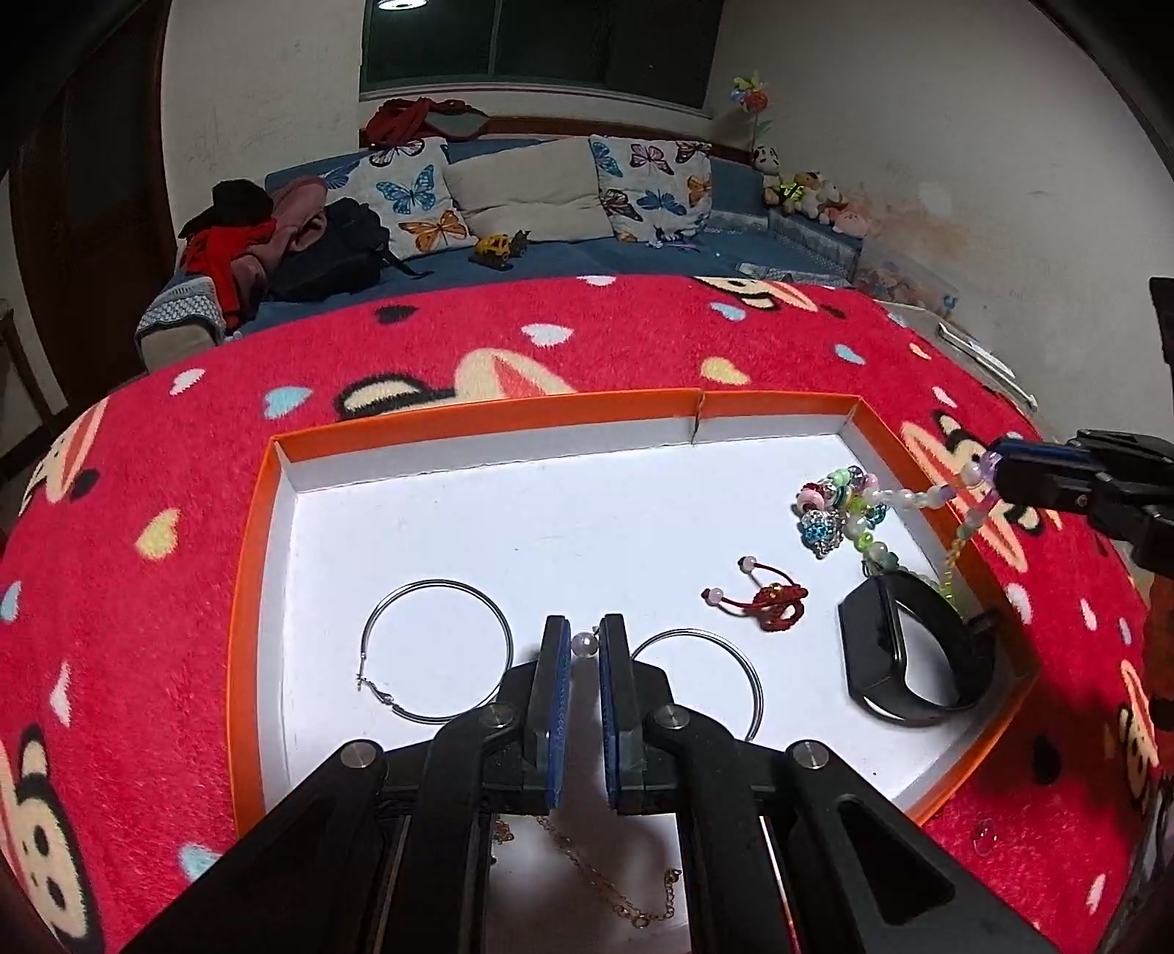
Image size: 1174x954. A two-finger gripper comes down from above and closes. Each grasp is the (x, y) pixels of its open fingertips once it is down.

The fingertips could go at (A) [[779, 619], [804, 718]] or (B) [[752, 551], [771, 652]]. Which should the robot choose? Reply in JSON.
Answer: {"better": "B", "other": "finger_hits_object"}

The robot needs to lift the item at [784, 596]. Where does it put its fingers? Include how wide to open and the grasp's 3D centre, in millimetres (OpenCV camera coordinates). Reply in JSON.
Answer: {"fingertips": [[754, 561], [779, 651]], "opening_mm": 38, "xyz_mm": [66, 35, 156]}

